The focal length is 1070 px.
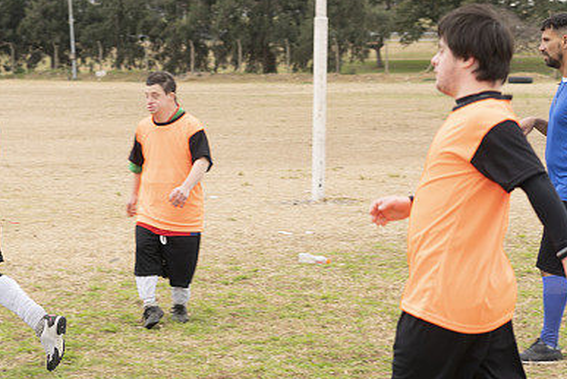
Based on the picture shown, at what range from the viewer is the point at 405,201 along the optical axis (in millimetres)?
3699

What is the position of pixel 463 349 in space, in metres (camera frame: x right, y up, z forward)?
(0.58, -0.52, 3.46)

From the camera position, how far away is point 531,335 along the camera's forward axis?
6.53 meters

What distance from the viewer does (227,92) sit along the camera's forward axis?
3923cm

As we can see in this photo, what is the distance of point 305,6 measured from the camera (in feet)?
170

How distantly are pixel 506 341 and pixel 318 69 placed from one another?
878 centimetres

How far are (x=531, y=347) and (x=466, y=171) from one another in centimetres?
291

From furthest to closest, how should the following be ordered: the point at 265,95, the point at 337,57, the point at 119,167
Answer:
the point at 337,57 → the point at 265,95 → the point at 119,167

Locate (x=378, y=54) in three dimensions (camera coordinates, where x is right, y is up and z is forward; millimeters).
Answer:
(4736, 6706, 52887)

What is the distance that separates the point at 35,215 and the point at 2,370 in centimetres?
563

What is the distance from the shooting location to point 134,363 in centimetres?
603

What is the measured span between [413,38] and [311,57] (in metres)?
6.91

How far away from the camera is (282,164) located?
16345mm

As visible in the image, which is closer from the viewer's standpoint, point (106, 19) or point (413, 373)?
point (413, 373)

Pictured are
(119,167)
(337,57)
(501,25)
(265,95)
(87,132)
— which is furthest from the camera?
(337,57)

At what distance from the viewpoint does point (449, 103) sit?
97.4 feet

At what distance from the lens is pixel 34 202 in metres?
12.4

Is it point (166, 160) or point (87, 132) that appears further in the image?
point (87, 132)

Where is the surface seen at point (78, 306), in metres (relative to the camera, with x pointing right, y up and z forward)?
(-1.41, -0.80, 7.47)

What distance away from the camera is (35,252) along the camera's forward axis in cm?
940

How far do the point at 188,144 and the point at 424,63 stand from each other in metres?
49.5

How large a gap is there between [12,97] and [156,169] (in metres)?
31.2

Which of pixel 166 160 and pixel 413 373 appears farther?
pixel 166 160
